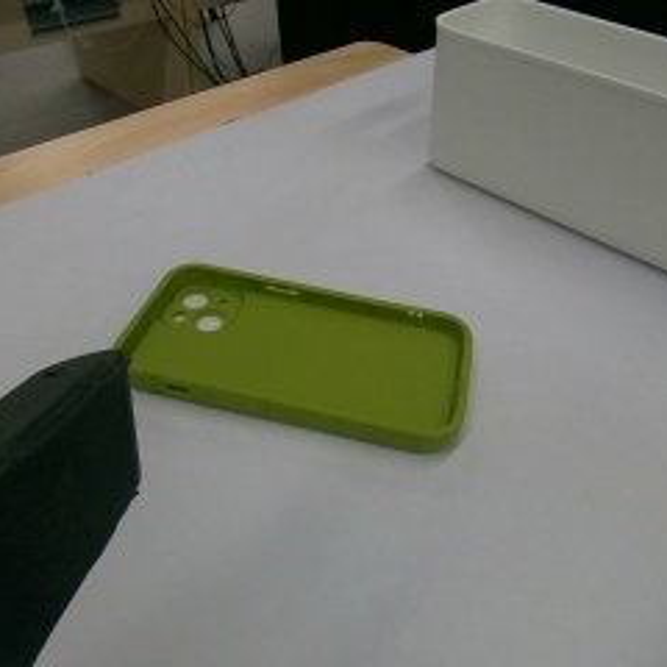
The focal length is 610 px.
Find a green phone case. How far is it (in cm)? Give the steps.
Location: (282, 351)
Opposite edges: (133, 322), (465, 389)
Size in the image = √((465 - 133)² + (389 - 322)²) = 339 px
Real size ≈ 15.3 cm
Depth = focal length · real size / size in the image = 610 · 15.3 / 339 = 27.5 cm
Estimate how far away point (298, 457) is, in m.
0.240
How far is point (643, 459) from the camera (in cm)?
25.2
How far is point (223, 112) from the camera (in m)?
0.504
